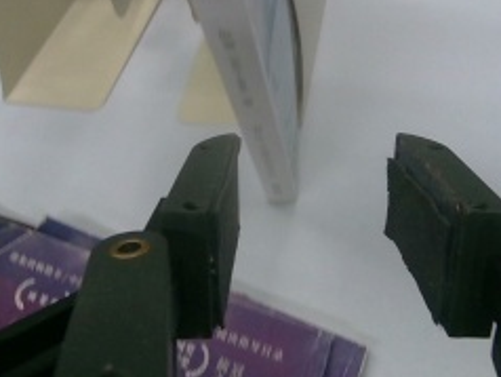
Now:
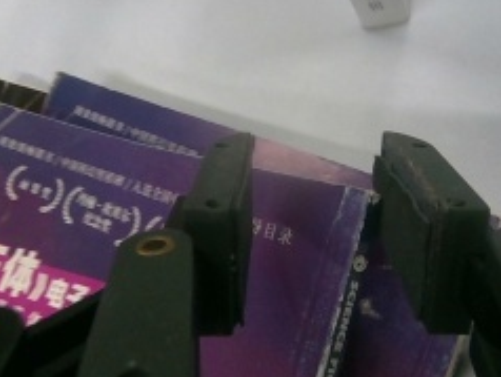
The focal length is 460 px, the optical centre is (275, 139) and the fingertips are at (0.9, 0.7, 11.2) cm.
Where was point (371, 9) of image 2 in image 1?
[274, 193]
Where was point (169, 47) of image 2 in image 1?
[122, 194]
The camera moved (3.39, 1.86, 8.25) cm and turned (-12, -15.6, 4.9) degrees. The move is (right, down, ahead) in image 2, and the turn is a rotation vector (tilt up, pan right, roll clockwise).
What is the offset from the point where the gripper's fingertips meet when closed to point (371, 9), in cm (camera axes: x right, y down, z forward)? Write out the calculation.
Match in image 1: (274, 193)
Lens distortion: small
Without the rotation = (274, 193) rotated by (12, 15.6, -4.9) degrees = (403, 90)
Shift in y = 90 - 9 = 81 px
Pixels from centre = 90 - 139 = -49 px
Depth = (focal length * move down - pixels from centre * move ahead) / shift = (460 * 1.86 - (-49) * 8.25) / 81 = (855.6 - (-404.25)) / 81 = 1259.85 / 81 = 15.6 cm
Right of the camera = (x - centre x) * depth / focal length = (371 - 275) * 15.6 / 460 = 3.3 cm
Down from the camera = (y - centre y) * depth / focal length = (9 - 139) * 15.6 / 460 = -4.4 cm
From the fingertips = (right, down, depth) - fingertips = (3.3, -4.4, 15.6) - (0.9, 0.7, 11.2) = (2.4, -5.1, 4.4) cm
Between the fingers? no
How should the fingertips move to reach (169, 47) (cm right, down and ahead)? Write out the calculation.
Match in image 1: (122, 194)
Lens distortion: small
Without the rotation = (122, 194) rotated by (12, 15.6, -4.9) degrees = (254, 103)
Shift in x = 254 - 169 = 85 px
Pixels from centre = 254 - 275 = -21 px
Depth = (focal length * move right - pixels from centre * move ahead) / shift = (460 * 3.39 - (-21) * 8.25) / 85 = (1559.4 - (-173.25)) / 85 = 1732.65 / 85 = 20.4 cm
Right of the camera = (x - centre x) * depth / focal length = (169 - 275) * 20.4 / 460 = -4.7 cm
Down from the camera = (y - centre y) * depth / focal length = (47 - 139) * 20.4 / 460 = -4.1 cm
From the fingertips = (right, down, depth) - fingertips = (-4.7, -4.1, 20.4) - (0.9, 0.7, 11.2) = (-5.6, -4.8, 9.2) cm
Between the fingers? no
